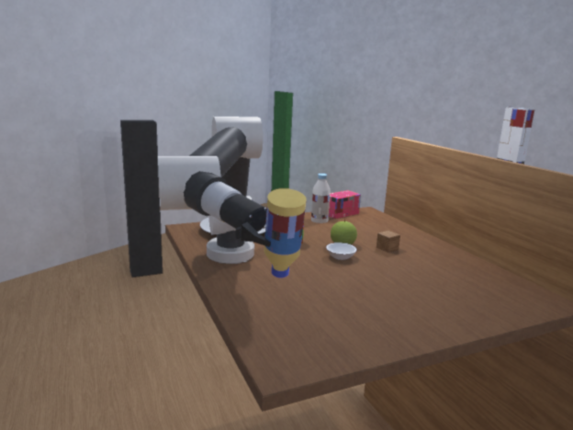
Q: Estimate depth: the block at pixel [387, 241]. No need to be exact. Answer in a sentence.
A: It's roughly 4 feet from the lens.
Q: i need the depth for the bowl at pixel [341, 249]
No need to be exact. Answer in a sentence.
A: It's 4 feet away.
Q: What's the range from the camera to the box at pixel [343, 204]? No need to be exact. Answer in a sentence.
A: Its depth is about 5 feet.
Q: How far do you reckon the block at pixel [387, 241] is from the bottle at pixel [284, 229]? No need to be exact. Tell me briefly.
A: Straight line: 2 feet.
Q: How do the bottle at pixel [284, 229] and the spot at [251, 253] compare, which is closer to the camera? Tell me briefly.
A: The bottle at pixel [284, 229], by the look of it.
